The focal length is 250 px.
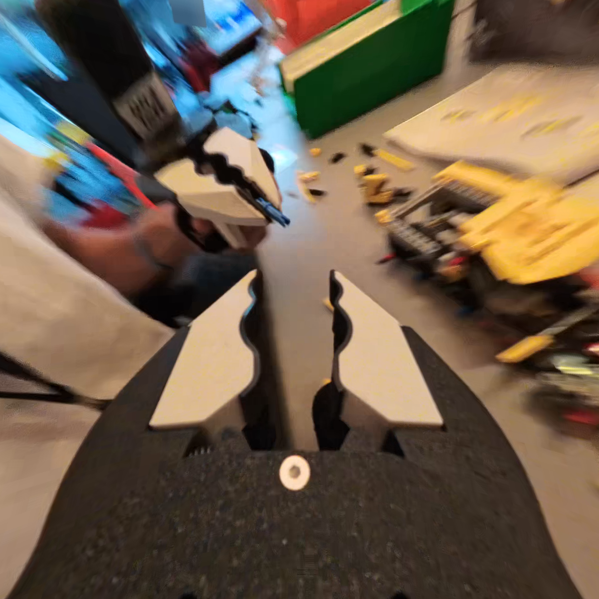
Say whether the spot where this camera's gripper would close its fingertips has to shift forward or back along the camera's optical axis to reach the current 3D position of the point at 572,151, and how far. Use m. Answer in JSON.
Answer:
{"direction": "forward", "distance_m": 0.065}

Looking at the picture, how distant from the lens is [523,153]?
24.1 centimetres

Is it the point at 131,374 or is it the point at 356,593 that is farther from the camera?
the point at 131,374

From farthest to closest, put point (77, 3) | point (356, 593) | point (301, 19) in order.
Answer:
point (301, 19) > point (77, 3) > point (356, 593)

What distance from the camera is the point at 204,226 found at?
0.616ft

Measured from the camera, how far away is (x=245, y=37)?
6.779ft

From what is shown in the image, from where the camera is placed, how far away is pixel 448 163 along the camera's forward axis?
30.7cm

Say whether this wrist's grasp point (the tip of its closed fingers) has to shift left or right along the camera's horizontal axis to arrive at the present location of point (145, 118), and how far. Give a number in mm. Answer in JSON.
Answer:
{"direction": "left", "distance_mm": 121}

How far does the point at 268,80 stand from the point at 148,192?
1033mm

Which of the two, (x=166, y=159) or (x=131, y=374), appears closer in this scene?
(x=166, y=159)

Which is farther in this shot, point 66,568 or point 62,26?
point 62,26

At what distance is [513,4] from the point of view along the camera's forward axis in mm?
349

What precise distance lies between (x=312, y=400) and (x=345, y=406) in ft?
0.485

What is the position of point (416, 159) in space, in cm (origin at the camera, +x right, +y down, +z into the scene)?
(15.8, -18.9, 33.9)

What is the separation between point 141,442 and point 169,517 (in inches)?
0.81

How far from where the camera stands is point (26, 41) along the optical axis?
2.845 m

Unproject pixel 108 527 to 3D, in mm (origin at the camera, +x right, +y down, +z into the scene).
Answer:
(-33, 39, 43)

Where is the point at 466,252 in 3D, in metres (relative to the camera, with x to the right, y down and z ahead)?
(0.116, -0.033, 0.175)

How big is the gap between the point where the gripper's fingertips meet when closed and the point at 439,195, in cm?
17.7

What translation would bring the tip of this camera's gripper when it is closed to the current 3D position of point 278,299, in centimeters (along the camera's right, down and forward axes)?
(-2.3, 1.5, 13.8)

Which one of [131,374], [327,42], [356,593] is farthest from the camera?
[327,42]

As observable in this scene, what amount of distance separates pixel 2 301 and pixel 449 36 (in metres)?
0.670

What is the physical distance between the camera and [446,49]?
427 mm

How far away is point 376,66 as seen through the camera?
1.386 feet

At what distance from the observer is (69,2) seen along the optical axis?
0.448ft
